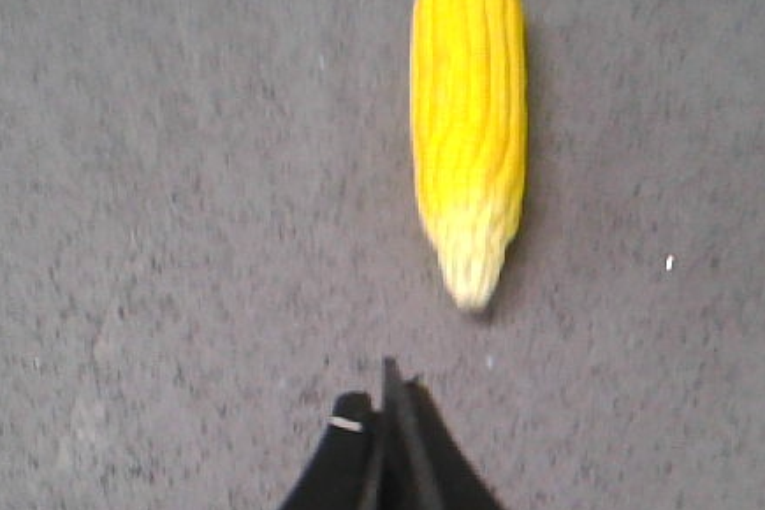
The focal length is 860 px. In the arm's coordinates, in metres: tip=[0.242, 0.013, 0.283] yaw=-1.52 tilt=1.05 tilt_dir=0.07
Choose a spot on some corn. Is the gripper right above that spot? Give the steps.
Corn: pixel (468, 29)
Where the gripper would land: below the picture
Error right in the picture ≈ 0.034 m
Error up in the picture ≈ 0.251 m
Picture right, in the arm's axes = (cos(yaw), sin(yaw)) = (cos(-1.52), sin(-1.52)) = (0.051, -0.999)
Picture up, in the arm's axes = (-sin(yaw), cos(yaw)) = (0.999, 0.051)
Move = error right × picture right + error up × picture up = 0.034 × (0.051, -0.999) + 0.251 × (0.999, 0.051) = (0.252, -0.021) m
New position = tip + move = (0.242, 0.013) + (0.252, -0.021) = (0.494, -0.008) m
Distance to move = √(0.252² + (-0.021)²) = 0.253 m
Lined up (within 0.02 m)? 0.253 ≥ 0.02, so no
